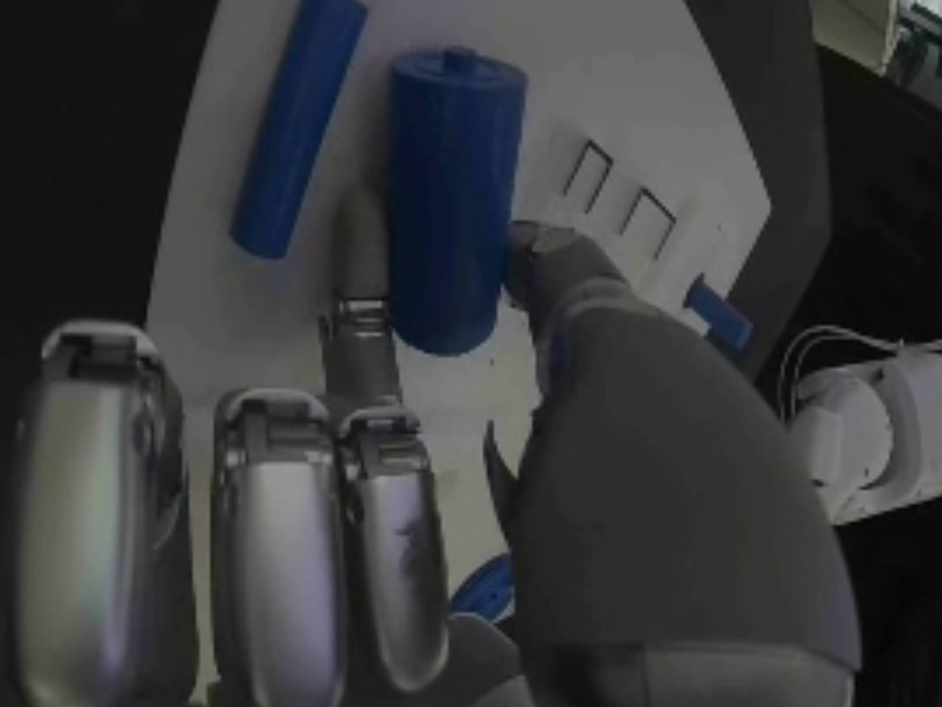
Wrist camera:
(1) In a mirror-image copy of this picture, where would the slimmer blue peg be relative to the short blue cylinder at (449, 194): left or right?
Solution: right
(2) If a reach ended at the short blue cylinder at (449, 194) instead of the slimmer blue peg, which way must the arm go to fix it, right or left?
Solution: left
